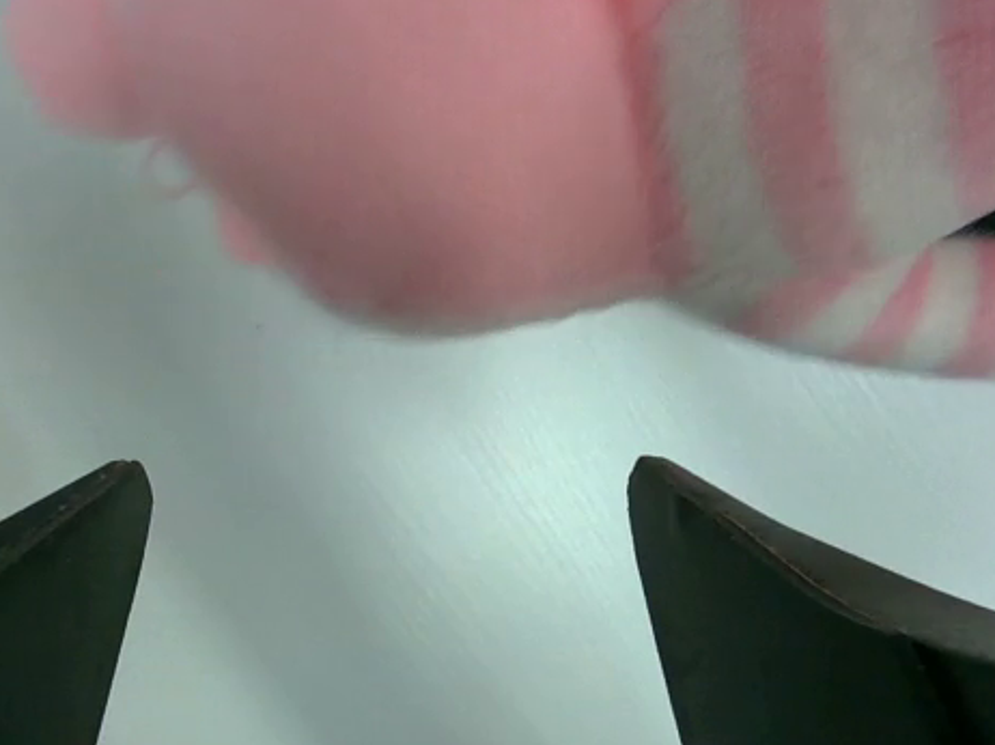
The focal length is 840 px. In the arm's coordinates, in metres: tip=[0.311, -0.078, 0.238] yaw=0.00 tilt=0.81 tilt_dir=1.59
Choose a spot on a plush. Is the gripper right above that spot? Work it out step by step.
Plush: pixel (477, 93)
Going straight down, the gripper lands at: (401, 386)
Error right in the picture ≈ 0.013 m
Error up in the picture ≈ 0.056 m
Picture right, in the arm's axes = (cos(yaw), sin(yaw)) = (cos(0.00), sin(0.00)) = (1.000, 0.000)
Picture up, in the arm's axes = (-sin(yaw), cos(yaw)) = (0.000, 1.000)
Move = error right × picture right + error up × picture up = 0.013 × (1.000, 0.000) + 0.056 × (0.000, 1.000) = (0.013, 0.056) m
New position = tip + move = (0.311, -0.078) + (0.013, 0.056) = (0.324, -0.022) m
Distance to move = √(0.013² + 0.056²) = 0.057 m
Lined up (within 0.02 m)? 0.057 ≥ 0.02, so no
